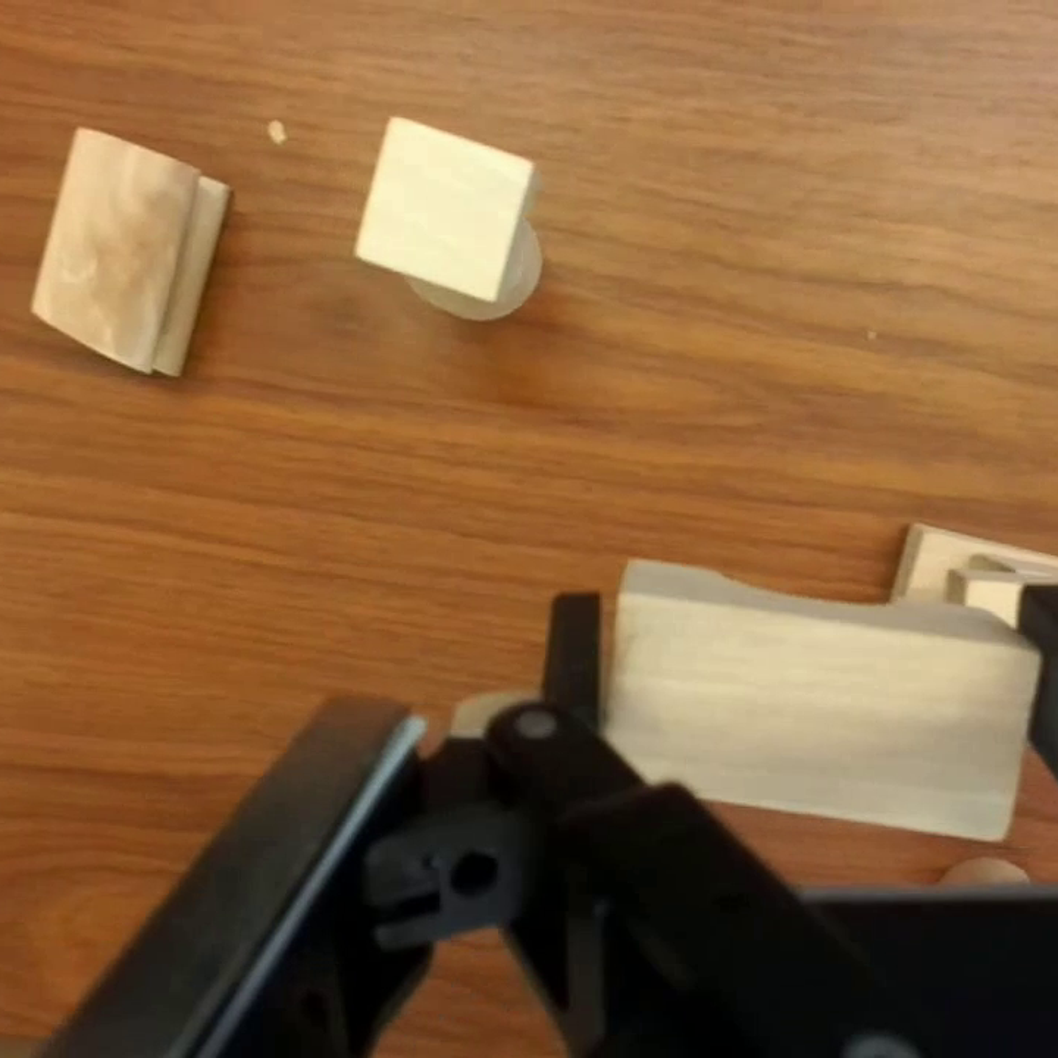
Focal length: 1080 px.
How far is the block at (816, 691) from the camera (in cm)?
15.6
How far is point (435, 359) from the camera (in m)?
0.300
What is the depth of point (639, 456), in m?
0.302
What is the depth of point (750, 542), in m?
0.304
